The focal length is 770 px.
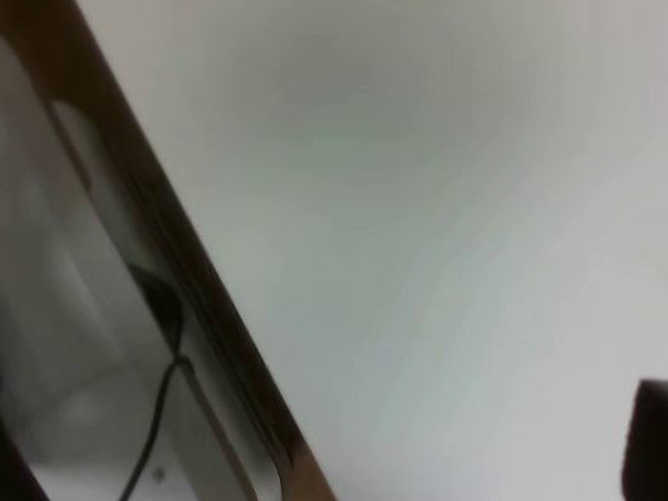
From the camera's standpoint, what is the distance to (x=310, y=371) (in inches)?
14.47

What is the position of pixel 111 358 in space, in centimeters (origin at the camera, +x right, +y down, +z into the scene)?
(-16.4, 8.0, 57.1)

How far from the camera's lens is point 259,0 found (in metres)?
0.40

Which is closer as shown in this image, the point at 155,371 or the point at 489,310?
the point at 489,310

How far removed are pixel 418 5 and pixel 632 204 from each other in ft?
0.47

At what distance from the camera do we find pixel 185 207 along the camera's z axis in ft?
1.26

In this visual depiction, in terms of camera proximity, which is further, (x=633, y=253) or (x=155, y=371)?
(x=155, y=371)

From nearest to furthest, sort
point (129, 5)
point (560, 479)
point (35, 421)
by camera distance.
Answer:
point (560, 479) → point (129, 5) → point (35, 421)

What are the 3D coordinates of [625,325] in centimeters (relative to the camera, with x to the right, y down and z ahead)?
(13.8, 3.6, 36.2)

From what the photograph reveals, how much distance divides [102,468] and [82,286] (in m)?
0.13

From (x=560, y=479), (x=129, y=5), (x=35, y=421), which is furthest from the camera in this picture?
(x=35, y=421)

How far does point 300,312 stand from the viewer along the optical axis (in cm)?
37.3

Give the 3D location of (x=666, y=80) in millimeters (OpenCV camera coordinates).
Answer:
(163, -83, 380)

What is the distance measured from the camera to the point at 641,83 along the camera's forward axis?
1.249 feet

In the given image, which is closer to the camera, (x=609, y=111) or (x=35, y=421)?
(x=609, y=111)

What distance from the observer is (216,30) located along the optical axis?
39.8 cm

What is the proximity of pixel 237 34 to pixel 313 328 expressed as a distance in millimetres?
153

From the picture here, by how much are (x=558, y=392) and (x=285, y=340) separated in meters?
0.13

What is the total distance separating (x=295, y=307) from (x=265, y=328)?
0.058ft

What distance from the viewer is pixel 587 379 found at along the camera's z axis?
0.36 metres

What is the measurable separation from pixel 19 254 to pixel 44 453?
14.6cm

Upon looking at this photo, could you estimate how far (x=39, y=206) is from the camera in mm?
590

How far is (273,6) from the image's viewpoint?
398 millimetres
